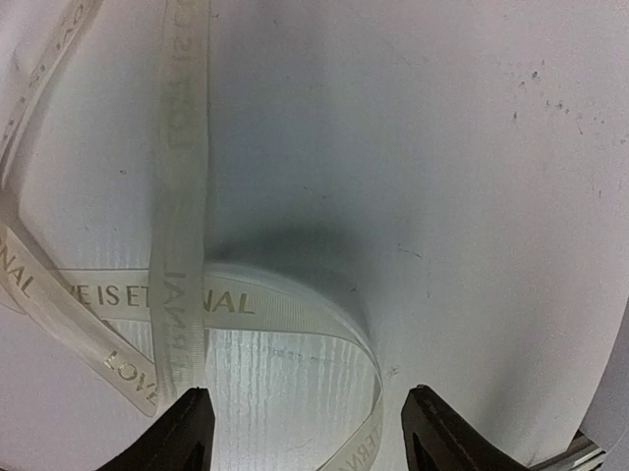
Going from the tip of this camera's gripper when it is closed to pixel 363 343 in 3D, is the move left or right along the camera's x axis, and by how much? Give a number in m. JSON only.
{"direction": "right", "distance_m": 0.025}

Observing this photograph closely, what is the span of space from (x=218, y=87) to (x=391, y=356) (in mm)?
150

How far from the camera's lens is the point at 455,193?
0.150 m

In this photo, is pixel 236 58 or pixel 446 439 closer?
pixel 446 439

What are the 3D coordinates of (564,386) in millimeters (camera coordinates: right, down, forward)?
(201, 117, 194)

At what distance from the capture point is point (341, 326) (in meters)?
0.154

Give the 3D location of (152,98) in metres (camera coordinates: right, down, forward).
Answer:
(-0.065, -0.058, 0.124)

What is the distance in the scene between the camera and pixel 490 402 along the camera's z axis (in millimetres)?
181

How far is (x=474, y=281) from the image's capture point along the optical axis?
16.1 cm

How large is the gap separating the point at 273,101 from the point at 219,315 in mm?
95

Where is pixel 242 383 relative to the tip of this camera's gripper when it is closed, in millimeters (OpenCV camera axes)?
(-34, 21, 59)

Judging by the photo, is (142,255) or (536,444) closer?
(142,255)

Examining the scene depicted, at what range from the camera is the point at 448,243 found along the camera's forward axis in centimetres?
15.4

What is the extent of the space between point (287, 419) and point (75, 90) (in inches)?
7.55

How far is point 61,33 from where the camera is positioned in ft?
0.361

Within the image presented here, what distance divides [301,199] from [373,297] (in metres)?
0.057

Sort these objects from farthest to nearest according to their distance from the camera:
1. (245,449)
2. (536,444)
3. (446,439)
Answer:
(536,444), (245,449), (446,439)

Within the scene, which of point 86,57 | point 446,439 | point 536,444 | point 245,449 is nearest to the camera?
point 446,439

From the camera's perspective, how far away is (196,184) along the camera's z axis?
0.439 ft

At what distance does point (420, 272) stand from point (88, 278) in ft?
0.512

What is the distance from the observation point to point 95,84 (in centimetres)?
11.9

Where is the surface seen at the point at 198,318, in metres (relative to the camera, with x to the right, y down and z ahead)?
(-0.049, 0.037, 0.144)

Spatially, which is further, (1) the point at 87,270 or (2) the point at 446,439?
(1) the point at 87,270

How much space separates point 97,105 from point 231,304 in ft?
0.353

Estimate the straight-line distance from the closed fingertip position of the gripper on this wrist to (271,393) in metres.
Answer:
0.071

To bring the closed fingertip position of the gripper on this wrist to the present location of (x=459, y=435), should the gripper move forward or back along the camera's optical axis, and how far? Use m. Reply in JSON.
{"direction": "back", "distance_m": 0.030}

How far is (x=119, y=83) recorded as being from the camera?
0.121m
